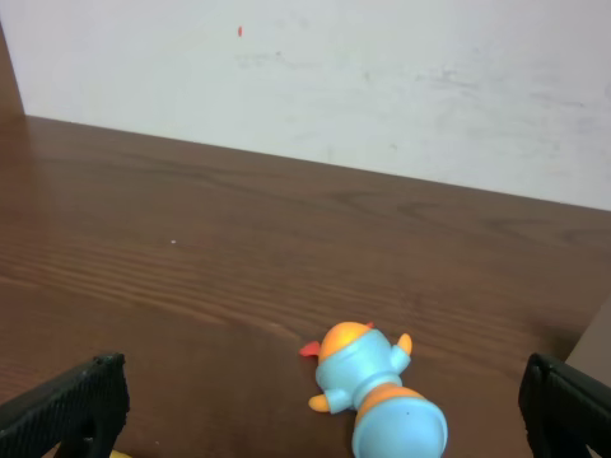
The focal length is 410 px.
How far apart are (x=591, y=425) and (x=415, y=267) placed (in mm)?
360

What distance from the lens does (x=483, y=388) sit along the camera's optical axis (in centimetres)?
30.0

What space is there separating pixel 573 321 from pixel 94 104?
67.2 cm

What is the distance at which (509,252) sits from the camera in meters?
0.46

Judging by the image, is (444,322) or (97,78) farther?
(97,78)

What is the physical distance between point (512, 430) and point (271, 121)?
0.46 meters

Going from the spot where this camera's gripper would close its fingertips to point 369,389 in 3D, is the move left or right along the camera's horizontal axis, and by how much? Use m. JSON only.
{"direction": "right", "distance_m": 0.037}

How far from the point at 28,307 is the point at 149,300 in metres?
0.09

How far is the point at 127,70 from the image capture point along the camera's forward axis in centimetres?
58.5

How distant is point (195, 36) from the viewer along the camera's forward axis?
54.4 cm

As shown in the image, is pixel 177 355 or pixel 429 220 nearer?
pixel 177 355

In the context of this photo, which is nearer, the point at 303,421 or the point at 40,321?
the point at 303,421

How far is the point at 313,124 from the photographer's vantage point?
57.7cm

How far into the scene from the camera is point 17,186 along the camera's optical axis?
474 millimetres

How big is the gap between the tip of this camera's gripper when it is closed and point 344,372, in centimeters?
17.4

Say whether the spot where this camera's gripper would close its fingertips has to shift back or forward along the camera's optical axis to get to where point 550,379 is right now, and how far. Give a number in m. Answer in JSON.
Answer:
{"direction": "back", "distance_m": 0.017}

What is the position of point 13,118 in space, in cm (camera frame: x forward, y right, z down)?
(63.5, -44.2, -16.7)

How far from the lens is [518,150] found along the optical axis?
0.55 metres

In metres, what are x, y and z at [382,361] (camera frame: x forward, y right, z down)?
(0.260, 0.049, 0.084)

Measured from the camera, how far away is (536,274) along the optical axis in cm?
42.9

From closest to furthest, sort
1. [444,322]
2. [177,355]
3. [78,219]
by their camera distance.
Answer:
[177,355], [444,322], [78,219]

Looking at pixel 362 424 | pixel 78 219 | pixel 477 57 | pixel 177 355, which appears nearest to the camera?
pixel 362 424

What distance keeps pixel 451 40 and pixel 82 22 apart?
19.08 inches

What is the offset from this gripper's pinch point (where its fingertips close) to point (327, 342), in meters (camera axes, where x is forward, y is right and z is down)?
(0.180, 0.013, 0.042)

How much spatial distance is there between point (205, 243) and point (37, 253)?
14.8 centimetres

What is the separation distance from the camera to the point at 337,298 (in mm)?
368

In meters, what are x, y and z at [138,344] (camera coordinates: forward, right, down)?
(0.306, -0.122, 0.084)
